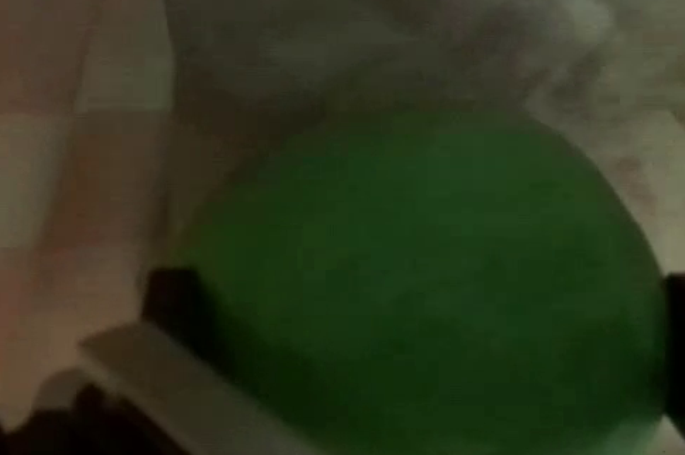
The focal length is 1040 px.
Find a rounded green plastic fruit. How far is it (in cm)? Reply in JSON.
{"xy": [421, 257], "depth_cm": 13.7}
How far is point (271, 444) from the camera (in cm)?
10.0
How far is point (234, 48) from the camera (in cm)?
18.1
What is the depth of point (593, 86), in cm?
19.5
